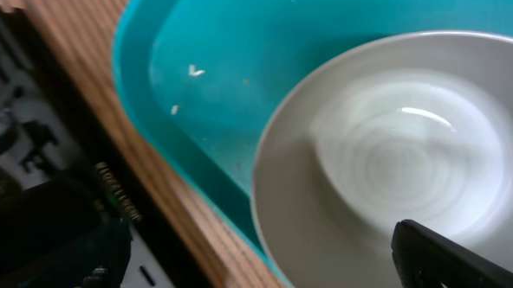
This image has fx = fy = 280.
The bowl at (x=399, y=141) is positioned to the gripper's right.
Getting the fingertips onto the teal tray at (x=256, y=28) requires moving 3 mm left, 59 mm up and 85 mm forward.
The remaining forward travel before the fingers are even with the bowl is 50 mm.
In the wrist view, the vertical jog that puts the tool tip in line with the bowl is 10 mm up.
